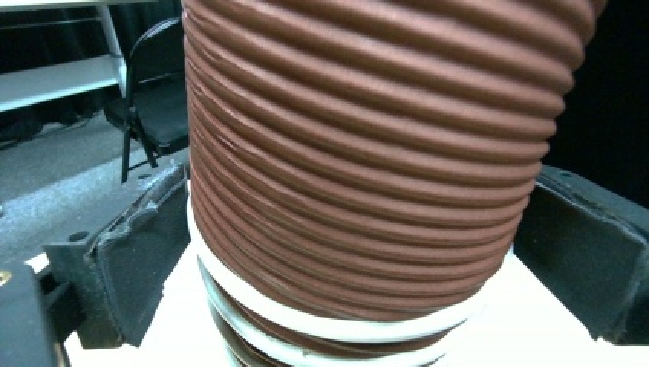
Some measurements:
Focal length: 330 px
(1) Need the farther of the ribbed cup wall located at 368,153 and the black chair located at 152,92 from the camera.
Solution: black chair
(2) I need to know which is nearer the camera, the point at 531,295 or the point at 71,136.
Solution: point at 531,295
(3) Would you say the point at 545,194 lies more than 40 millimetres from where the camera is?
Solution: yes
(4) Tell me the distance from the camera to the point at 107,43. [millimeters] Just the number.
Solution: 1738
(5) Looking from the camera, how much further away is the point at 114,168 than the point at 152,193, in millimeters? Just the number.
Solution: 1499
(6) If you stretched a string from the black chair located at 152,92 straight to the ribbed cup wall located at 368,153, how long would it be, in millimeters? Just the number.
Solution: 1464
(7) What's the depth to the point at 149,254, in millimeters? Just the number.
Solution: 74
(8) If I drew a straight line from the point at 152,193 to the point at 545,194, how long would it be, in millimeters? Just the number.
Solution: 92
